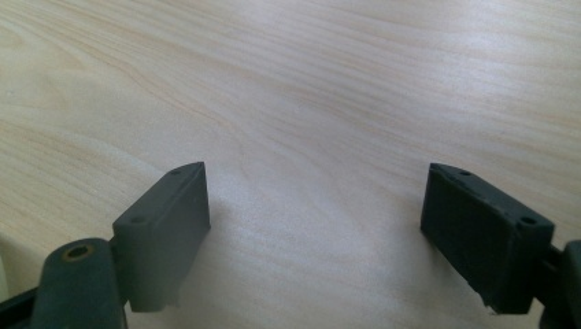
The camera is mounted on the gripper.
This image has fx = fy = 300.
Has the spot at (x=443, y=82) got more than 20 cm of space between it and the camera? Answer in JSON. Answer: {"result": false}
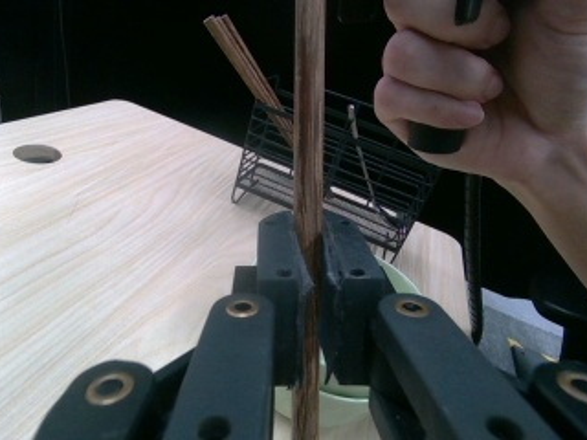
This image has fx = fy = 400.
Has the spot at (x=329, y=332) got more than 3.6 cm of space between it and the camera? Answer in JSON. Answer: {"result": true}
